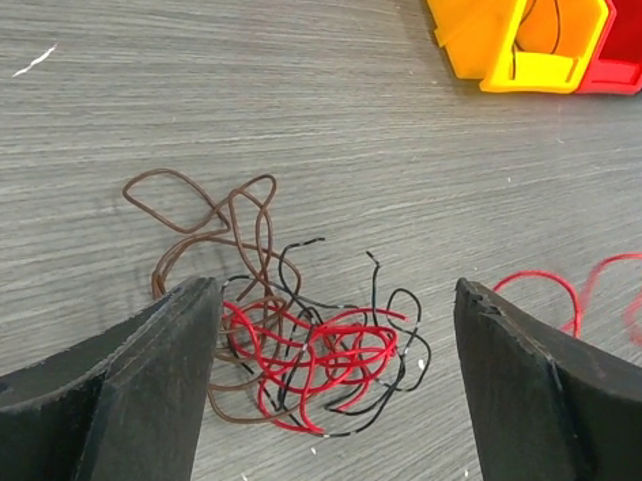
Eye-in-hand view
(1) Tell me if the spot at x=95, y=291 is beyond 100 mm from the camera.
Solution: yes
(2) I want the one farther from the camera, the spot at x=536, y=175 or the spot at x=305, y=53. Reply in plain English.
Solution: The spot at x=536, y=175 is farther.
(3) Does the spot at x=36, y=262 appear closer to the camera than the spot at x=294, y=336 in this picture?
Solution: yes
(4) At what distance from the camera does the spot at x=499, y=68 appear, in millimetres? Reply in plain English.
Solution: 359 mm or so.
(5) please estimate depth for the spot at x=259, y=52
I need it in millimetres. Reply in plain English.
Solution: Maybe 304 mm.
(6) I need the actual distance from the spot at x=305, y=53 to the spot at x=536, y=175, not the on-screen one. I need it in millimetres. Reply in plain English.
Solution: approx 208 mm
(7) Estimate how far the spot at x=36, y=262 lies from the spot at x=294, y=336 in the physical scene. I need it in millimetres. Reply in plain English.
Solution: The distance is about 114 mm.
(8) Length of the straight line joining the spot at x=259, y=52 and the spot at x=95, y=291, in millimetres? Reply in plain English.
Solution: Around 163 mm.
